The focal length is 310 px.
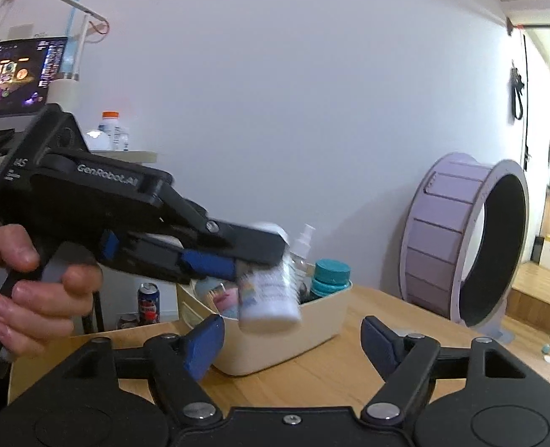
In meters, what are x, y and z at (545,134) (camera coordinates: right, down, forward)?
(2.625, -0.946, 2.130)

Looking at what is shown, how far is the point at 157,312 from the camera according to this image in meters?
0.81

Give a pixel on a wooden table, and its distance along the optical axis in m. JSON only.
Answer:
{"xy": [409, 316], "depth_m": 0.452}

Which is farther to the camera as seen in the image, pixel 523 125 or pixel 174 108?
pixel 523 125

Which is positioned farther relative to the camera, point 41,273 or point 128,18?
point 128,18

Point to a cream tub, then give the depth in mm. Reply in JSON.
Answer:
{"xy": [321, 324], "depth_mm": 342}

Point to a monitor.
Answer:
[6, 77]

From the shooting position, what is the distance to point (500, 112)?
1.58 meters

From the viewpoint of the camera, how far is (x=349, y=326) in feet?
1.35

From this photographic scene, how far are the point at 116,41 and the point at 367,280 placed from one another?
50.65 inches

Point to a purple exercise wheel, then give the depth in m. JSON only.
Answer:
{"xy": [464, 253], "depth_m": 0.946}

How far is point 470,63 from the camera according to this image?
1.35 meters

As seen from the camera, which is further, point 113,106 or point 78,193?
point 113,106

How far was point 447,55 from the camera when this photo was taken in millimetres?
1247

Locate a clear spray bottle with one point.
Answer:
[305,244]

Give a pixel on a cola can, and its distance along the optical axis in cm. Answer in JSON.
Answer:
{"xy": [148, 303], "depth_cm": 78.4}

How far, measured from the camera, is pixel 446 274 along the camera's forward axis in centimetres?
99.1

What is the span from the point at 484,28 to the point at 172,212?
2.23 meters

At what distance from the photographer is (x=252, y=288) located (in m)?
0.15

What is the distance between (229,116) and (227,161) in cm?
13.5

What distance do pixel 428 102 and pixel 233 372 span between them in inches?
55.35

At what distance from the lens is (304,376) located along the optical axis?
299mm

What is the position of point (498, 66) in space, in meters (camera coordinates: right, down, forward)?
(1.458, -1.094, 1.499)
